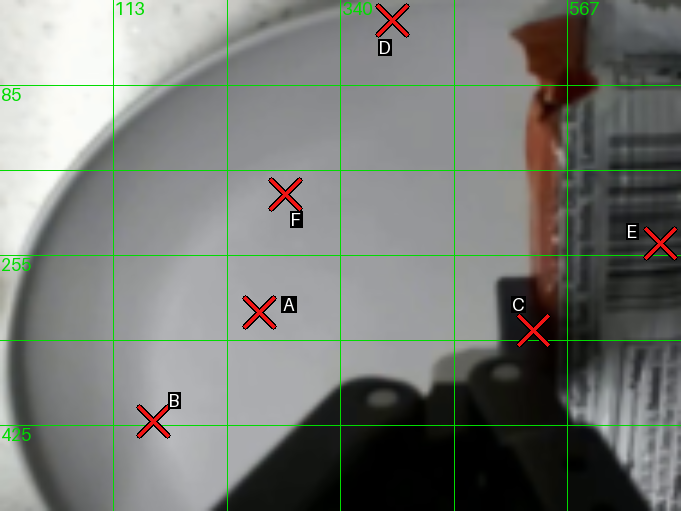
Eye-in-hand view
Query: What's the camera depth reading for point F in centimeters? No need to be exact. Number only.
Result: 22
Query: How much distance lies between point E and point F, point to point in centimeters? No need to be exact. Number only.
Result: 11
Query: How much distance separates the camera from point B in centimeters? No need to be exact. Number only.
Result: 26
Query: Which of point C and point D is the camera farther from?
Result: point D
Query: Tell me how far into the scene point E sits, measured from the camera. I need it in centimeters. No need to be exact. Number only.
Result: 14
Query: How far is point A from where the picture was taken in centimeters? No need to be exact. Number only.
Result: 24
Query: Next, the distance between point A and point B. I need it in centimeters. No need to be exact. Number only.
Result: 5
